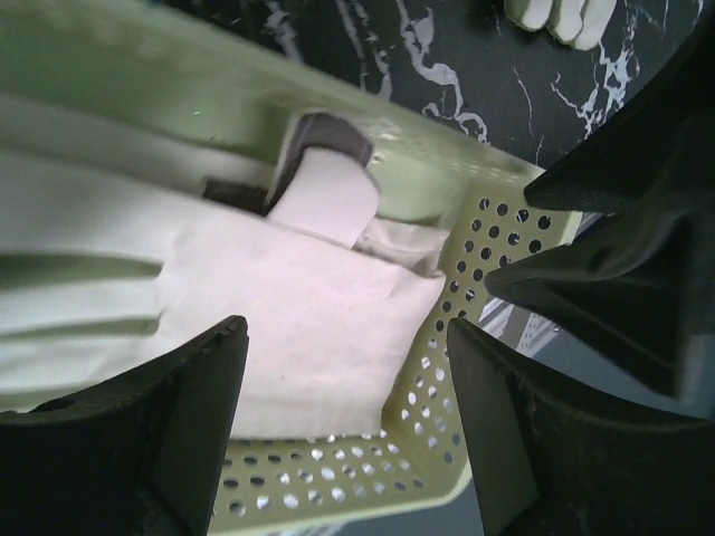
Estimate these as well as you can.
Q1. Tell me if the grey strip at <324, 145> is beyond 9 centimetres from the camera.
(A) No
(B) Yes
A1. (B) Yes

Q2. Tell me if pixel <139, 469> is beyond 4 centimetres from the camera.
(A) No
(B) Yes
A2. (B) Yes

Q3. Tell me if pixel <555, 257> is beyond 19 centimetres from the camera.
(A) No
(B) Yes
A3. (A) No

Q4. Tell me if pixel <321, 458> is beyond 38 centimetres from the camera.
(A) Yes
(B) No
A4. (B) No

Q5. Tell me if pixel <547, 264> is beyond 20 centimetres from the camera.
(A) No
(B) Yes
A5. (A) No

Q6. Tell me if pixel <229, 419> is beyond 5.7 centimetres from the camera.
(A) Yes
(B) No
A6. (A) Yes

